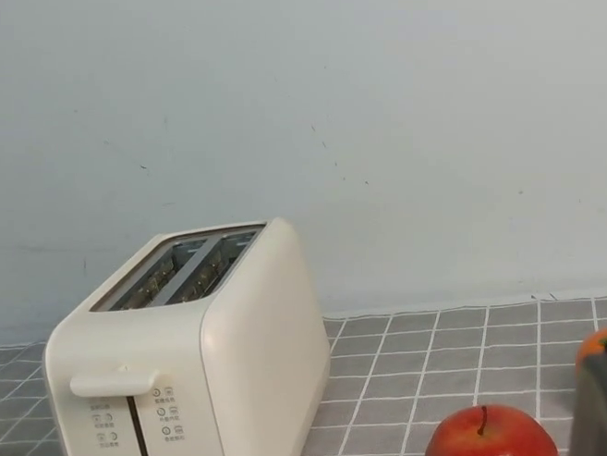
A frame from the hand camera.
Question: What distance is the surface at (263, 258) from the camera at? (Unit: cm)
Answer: About 61.6cm

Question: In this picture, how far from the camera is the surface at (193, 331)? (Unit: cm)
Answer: About 50.6cm

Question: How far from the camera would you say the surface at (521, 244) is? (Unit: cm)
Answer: About 81.8cm

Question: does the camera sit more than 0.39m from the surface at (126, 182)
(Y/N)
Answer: Y

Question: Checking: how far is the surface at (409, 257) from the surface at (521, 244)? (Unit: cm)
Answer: About 11.1cm

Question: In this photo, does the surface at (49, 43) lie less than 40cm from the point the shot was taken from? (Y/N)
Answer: N

